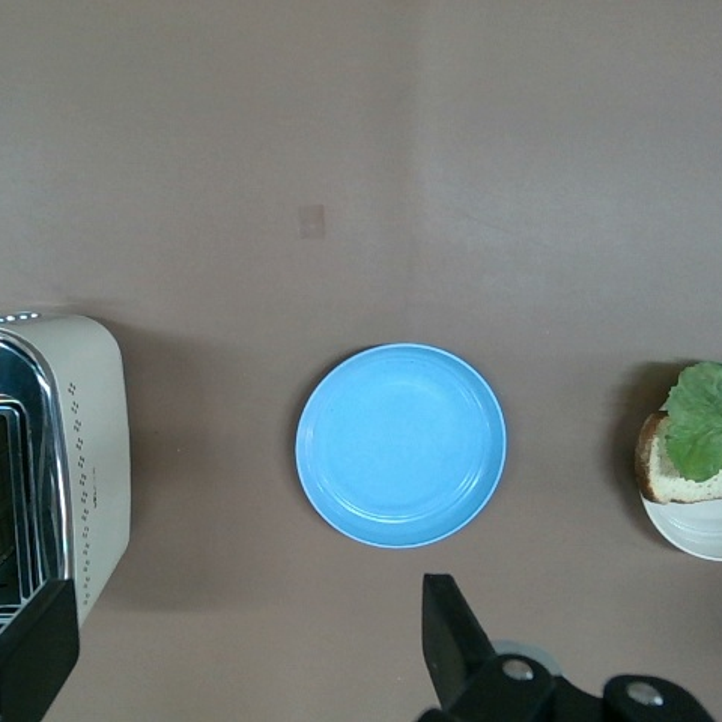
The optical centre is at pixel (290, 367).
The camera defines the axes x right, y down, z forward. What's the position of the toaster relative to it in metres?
(-0.173, 0.017, 0.367)
